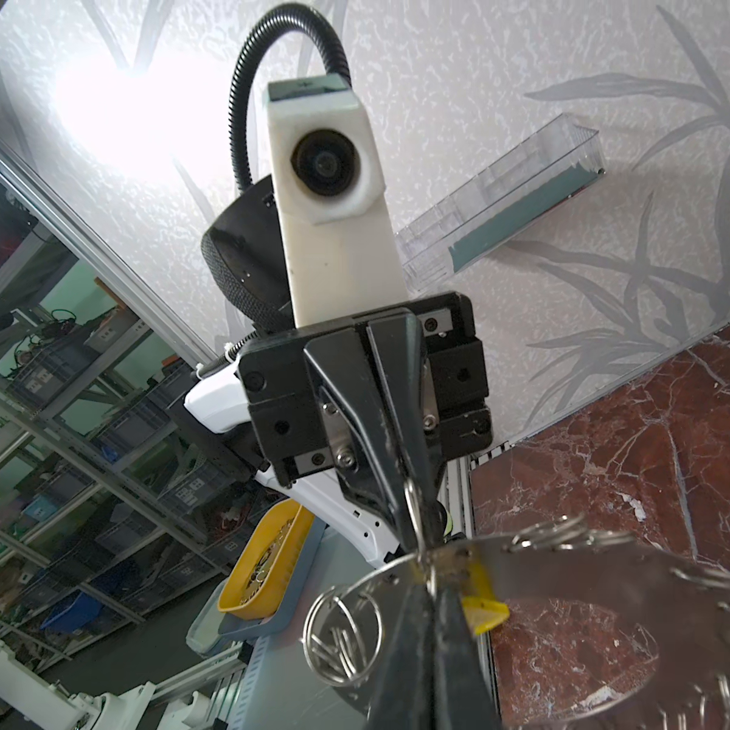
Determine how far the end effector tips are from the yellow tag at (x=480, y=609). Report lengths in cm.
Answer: roughly 2.6 centimeters
